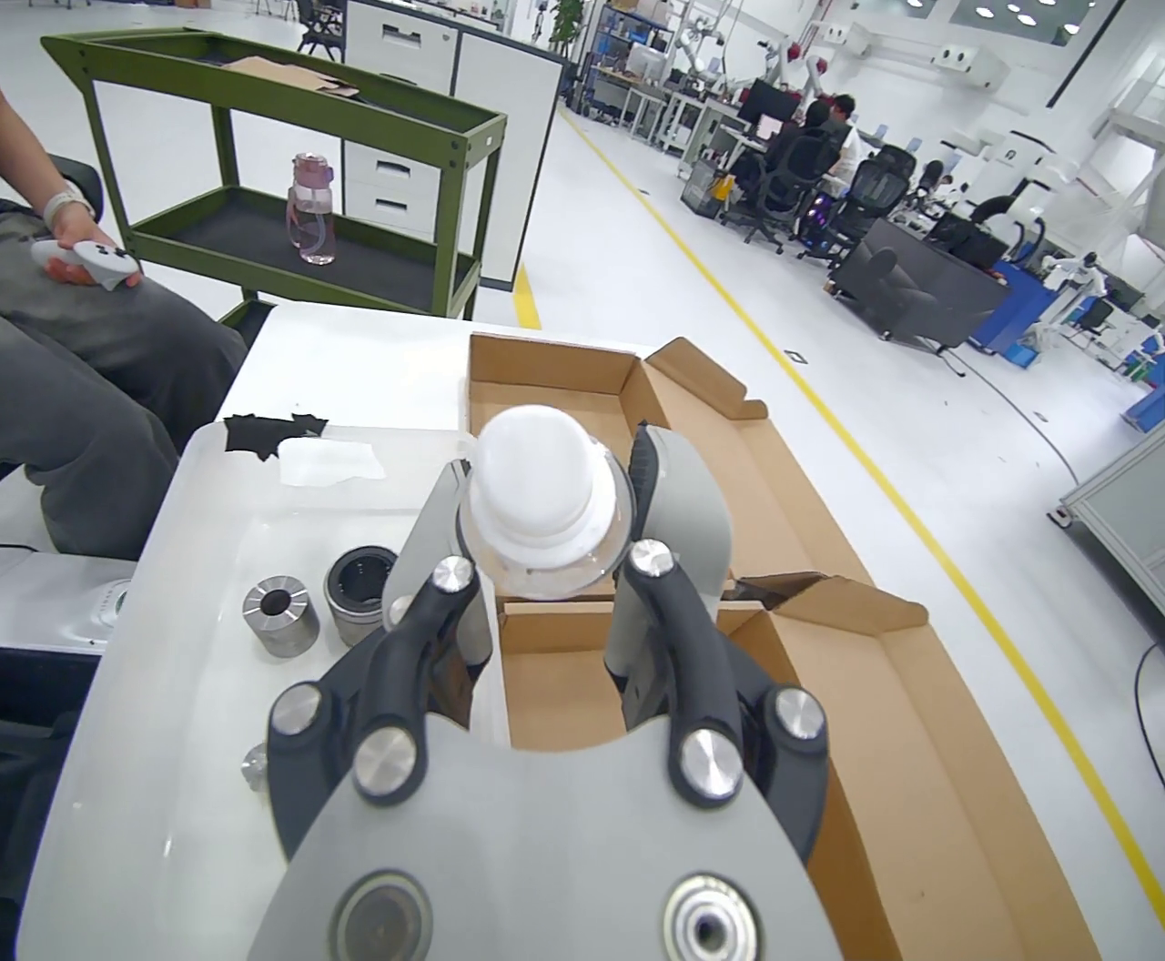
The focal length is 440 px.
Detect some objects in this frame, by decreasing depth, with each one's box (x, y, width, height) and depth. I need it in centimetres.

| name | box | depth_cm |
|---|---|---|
| computer monitor | [626, 43, 40, 38] | 489.7 |
| black office chair | [720, 130, 120, 124] | 371.4 |
| computer monitor | [738, 80, 62, 44] | 336.3 |
| black office chair | [797, 155, 112, 114] | 318.0 |
| white cabinet | [341, 0, 224, 289] | 152.1 |
| green metal cart | [42, 29, 464, 302] | 96.5 |
| pink water bottle | [287, 153, 49, 112] | 94.3 |
| metal cylinder | [325, 546, 72, 101] | 30.2 |
| metal cylinder | [242, 575, 77, 83] | 28.8 |
| cardboard box | [468, 335, 631, 626] | 28.2 |
| white plastic tray | [18, 423, 454, 538] | 21.8 |

